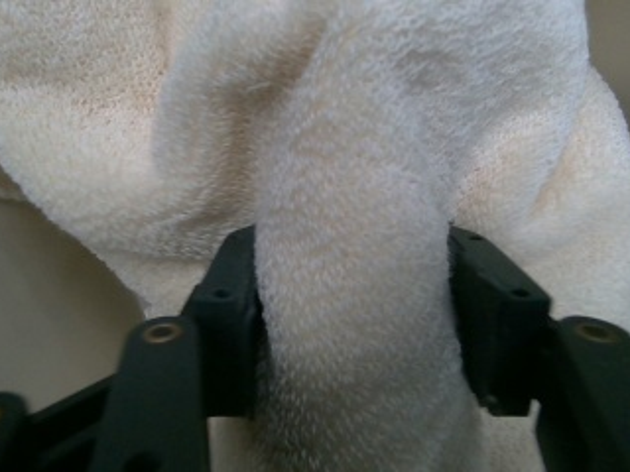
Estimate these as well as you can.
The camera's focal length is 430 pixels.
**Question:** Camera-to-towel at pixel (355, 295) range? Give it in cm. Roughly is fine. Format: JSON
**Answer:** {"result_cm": 8}

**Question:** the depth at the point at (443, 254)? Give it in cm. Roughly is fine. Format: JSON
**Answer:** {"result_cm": 8}

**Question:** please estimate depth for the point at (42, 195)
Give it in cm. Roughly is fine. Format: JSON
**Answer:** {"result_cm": 10}

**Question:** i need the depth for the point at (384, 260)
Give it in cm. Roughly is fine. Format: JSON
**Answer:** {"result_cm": 8}

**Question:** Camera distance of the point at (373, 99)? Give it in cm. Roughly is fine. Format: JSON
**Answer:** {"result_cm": 8}

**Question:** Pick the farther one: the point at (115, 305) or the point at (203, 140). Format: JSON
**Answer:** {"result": "point at (115, 305)"}

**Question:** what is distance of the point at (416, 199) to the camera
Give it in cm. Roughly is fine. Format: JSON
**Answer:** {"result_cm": 8}

